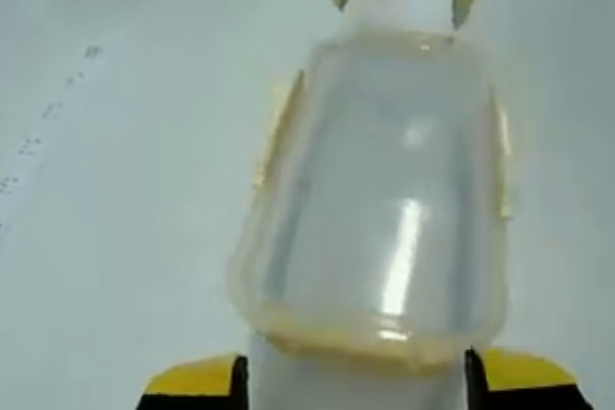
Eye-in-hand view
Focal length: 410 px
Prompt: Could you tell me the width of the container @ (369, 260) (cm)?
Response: 16.0 centimeters.

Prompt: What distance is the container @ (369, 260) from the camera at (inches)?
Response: 9.1 inches.

